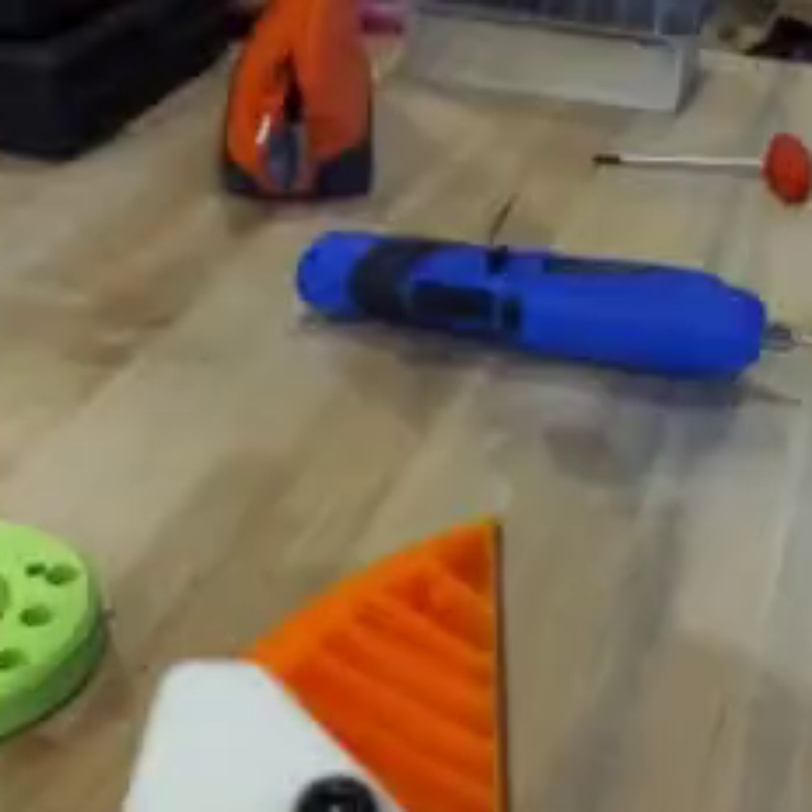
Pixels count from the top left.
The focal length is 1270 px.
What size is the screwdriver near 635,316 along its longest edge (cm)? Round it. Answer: 23 centimeters
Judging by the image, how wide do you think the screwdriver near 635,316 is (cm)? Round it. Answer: 4 centimeters
